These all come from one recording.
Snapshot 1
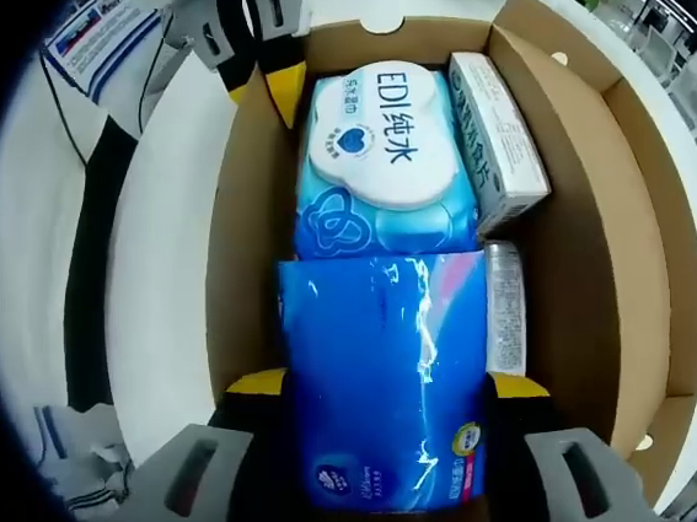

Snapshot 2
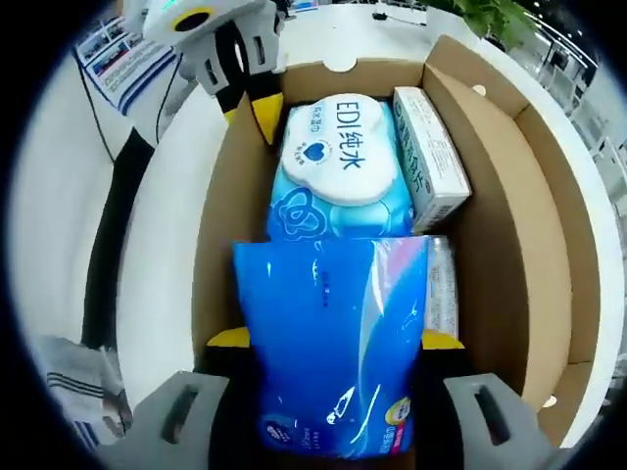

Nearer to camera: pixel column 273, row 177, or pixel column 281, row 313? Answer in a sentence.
Pixel column 281, row 313 is nearer.
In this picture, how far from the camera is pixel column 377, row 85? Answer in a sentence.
Pixel column 377, row 85 sits about 14.5 cm away.
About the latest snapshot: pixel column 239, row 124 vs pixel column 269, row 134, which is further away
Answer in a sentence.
Pixel column 269, row 134 is further away.
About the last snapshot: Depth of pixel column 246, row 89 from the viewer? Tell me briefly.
Roughly 12.1 cm from the viewpoint.
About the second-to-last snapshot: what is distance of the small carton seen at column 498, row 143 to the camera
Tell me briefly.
Somewhere near 10.4 cm.
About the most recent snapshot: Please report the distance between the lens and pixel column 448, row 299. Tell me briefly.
Somewhere near 11.7 cm.
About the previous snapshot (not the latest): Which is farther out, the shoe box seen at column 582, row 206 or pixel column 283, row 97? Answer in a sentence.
Pixel column 283, row 97 is the farther one.
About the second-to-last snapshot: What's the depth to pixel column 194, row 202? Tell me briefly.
Depth: 20.6 cm.
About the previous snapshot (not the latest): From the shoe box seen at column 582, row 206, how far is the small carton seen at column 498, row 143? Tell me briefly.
roughly 5.3 cm
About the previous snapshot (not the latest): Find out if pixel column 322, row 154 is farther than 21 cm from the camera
no
